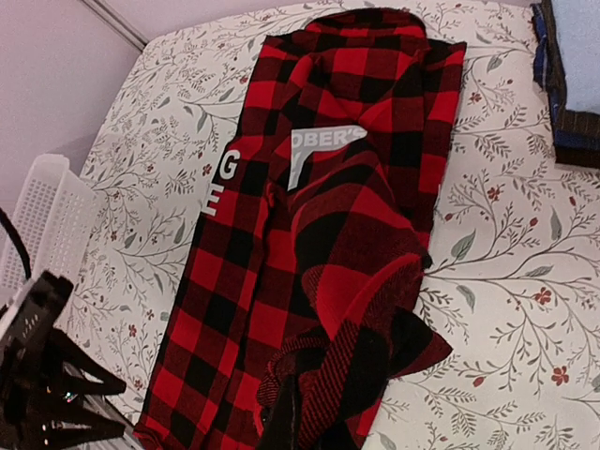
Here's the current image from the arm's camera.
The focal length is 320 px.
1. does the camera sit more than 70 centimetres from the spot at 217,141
Nope
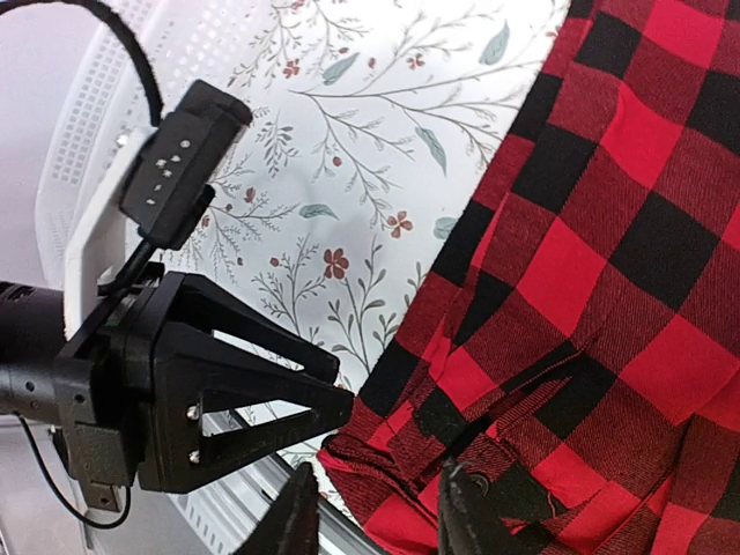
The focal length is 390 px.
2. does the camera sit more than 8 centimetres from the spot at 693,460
Yep
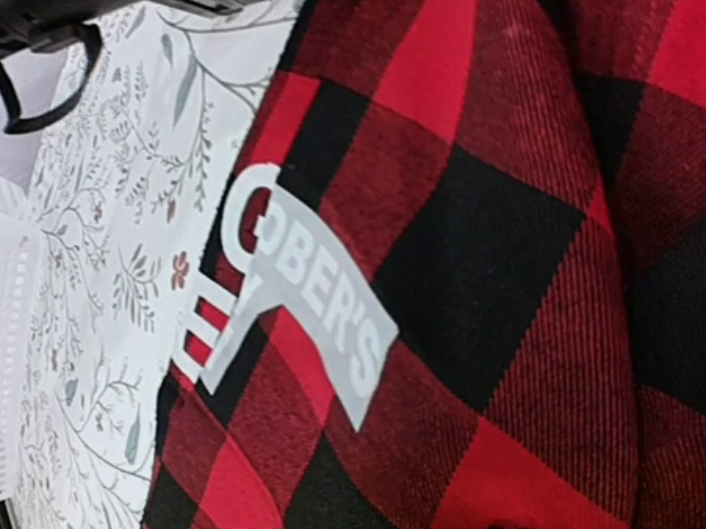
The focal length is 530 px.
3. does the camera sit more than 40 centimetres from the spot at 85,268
Nope
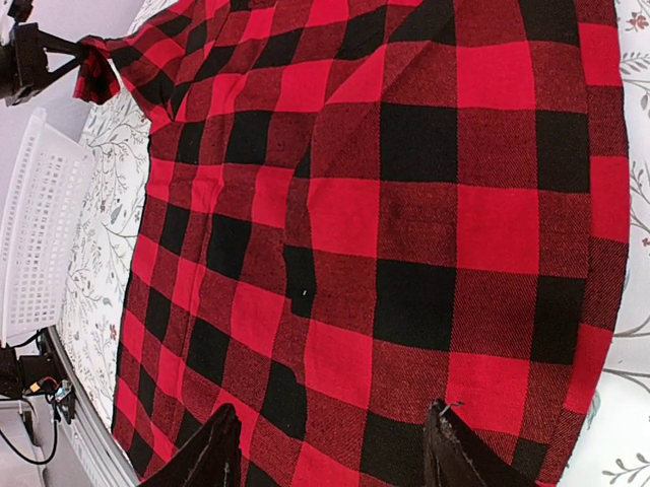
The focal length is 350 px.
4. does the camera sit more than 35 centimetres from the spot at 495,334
Nope
